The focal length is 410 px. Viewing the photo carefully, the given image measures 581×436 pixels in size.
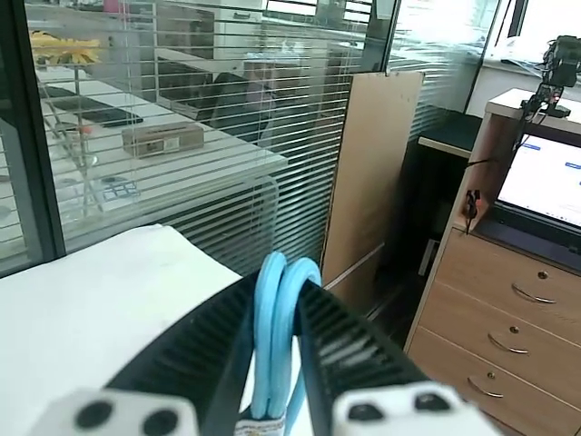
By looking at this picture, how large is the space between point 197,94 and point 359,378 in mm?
821

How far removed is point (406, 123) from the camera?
1.600 meters

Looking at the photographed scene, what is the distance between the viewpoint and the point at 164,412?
0.244 feet

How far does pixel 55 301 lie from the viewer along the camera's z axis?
1.908 ft

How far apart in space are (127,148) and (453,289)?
42.69 inches

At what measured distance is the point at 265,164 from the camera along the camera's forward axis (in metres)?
1.067

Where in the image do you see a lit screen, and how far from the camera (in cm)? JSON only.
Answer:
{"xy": [545, 182], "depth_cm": 127.7}

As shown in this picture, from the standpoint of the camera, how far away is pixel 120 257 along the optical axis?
694 mm

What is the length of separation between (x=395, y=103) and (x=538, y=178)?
20.80 inches

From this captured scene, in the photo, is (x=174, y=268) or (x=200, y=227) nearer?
(x=174, y=268)

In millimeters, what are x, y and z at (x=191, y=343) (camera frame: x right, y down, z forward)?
(-26, 30, 98)

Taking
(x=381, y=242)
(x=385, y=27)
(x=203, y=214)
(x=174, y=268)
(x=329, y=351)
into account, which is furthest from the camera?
(x=381, y=242)

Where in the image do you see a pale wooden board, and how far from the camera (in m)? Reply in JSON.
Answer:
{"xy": [372, 163], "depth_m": 1.494}

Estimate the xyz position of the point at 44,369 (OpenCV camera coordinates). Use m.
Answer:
(-0.299, 0.176, 0.479)

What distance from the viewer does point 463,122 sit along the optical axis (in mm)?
2129

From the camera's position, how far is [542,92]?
1.025 meters

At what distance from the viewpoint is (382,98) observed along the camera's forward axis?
137.7 cm

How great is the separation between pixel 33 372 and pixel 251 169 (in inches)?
26.17

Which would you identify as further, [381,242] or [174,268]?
[381,242]
